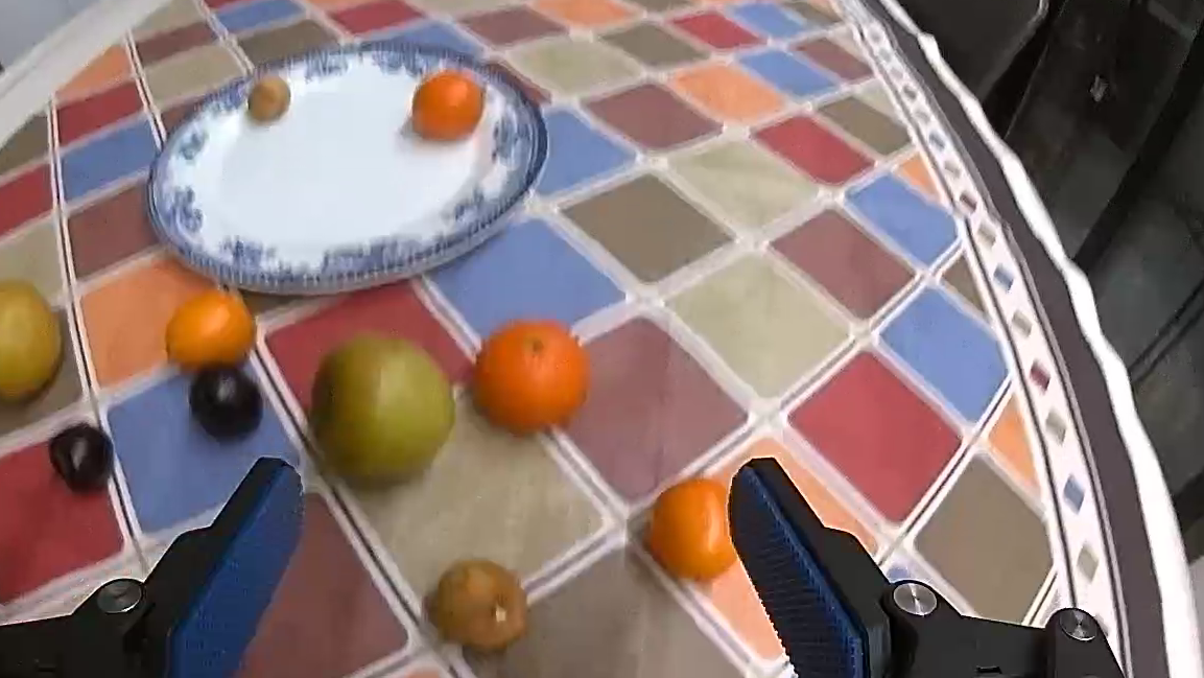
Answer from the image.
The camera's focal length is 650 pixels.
<question>Tapping the yellow fruit seen at (10, 332) on its left edge sends it which way, toward the centre or away from the centre of the image?</question>
<answer>Toward the centre</answer>
<question>If the camera pans right, will the yellow fruit seen at (10, 332) drift toward the middle of the frame?</question>
<answer>No</answer>
<question>Would the lens need a longer focus distance for the brown round fruit seen at (480, 606) than for the small brown fruit seen at (272, 96)?</question>
<answer>No</answer>
